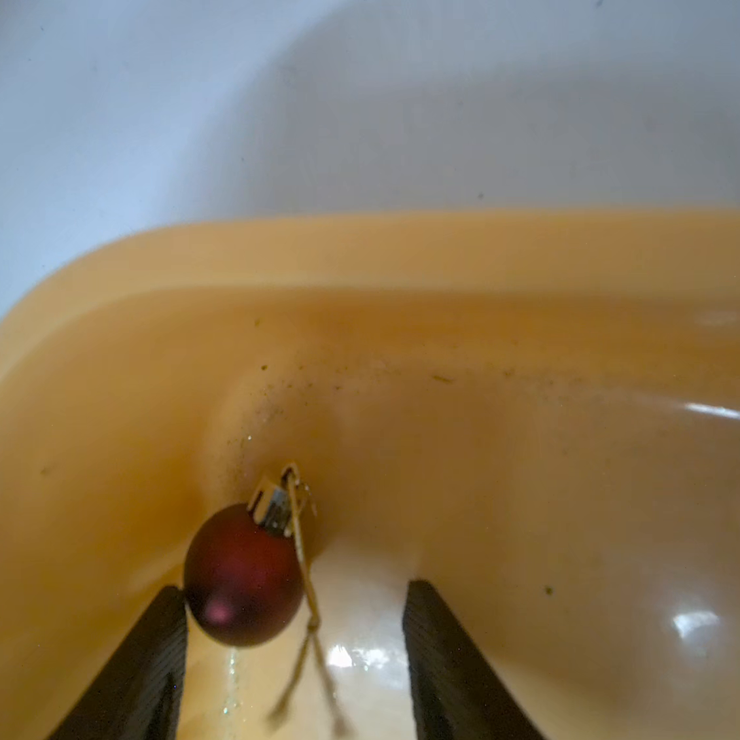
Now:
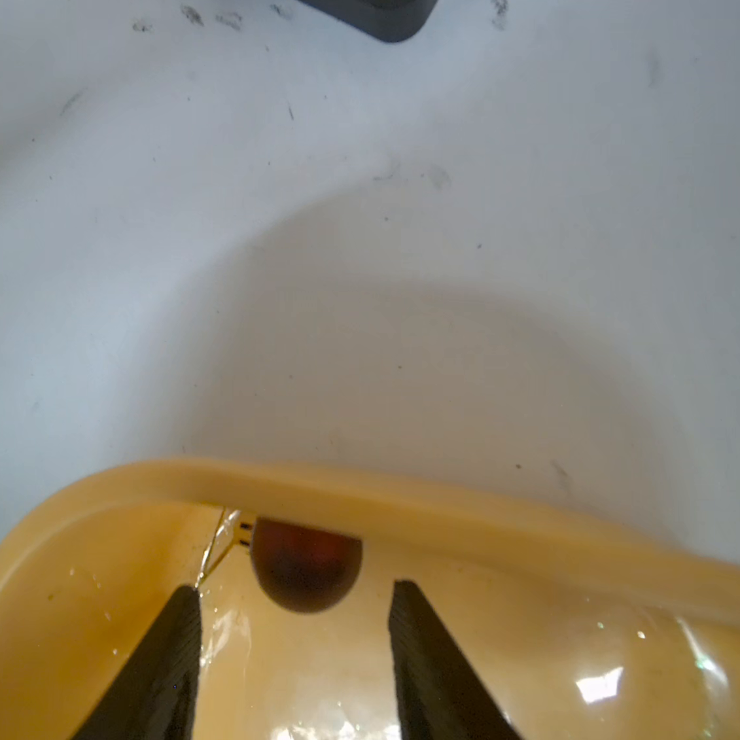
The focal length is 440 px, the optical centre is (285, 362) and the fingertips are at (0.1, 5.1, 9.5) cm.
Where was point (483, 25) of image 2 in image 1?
out of view
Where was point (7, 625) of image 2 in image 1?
out of view
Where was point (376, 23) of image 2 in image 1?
out of view
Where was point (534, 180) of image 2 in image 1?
out of view
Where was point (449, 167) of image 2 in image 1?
out of view
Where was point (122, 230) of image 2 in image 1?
[125, 77]
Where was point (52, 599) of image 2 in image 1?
[47, 474]
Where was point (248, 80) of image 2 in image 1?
out of view
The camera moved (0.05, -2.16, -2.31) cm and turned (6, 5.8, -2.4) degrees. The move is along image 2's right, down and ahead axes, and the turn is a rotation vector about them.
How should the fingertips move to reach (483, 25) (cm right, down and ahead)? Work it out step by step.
Same point in image 1: out of view, so can't triangulate
Estimated depth ~ 11.6 cm
Right of the camera ~ 5.2 cm
Down from the camera ~ -8.3 cm
Offset = (right, down, depth) - fingertips = (5.2, -8.3, 11.6) - (0.1, 5.1, 9.5) = (5.1, -13.4, 2.1) cm
Would the fingertips close on that exact spot? no
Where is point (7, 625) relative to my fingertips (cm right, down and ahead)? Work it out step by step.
Same point in image 1: out of view, so can't triangulate
Estimated depth ~ 8.0 cm
Right of the camera ~ -5.1 cm
Down from the camera ~ 4.5 cm
Offset = (right, down, depth) - fingertips = (-5.1, 4.5, 8.0) - (0.1, 5.1, 9.5) = (-5.2, -0.6, -1.5) cm
Would the fingertips close on that exact spot? no
